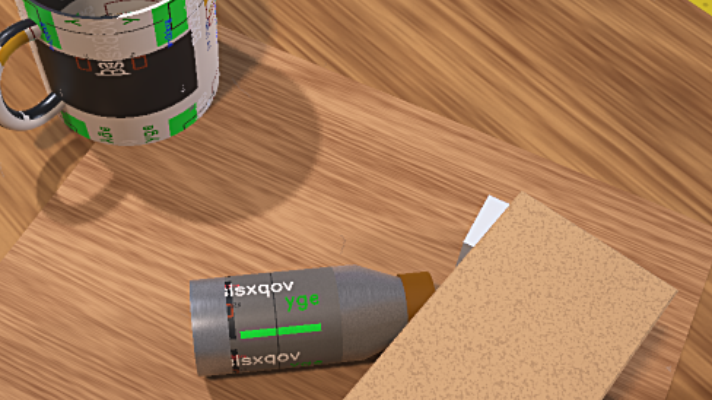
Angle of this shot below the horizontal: 57 deg
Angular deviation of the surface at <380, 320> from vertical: 46 deg
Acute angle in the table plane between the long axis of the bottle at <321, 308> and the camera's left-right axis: 8 deg
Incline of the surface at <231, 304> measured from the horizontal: 2 deg
